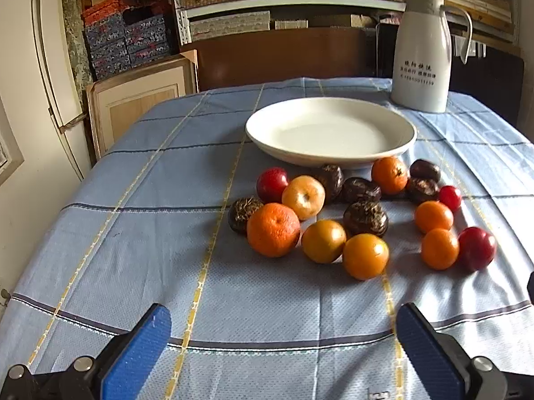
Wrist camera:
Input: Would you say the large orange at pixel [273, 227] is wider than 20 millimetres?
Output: Yep
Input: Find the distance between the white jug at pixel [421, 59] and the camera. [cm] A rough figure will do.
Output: Roughly 45 centimetres.
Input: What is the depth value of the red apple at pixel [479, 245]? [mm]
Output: The depth is 196 millimetres.
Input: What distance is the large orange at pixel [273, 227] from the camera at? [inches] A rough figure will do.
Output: Somewhere near 9 inches.
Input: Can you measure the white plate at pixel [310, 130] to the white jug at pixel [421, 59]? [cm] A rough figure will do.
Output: 32 centimetres or so.
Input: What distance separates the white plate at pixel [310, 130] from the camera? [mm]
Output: Close to 433 millimetres.
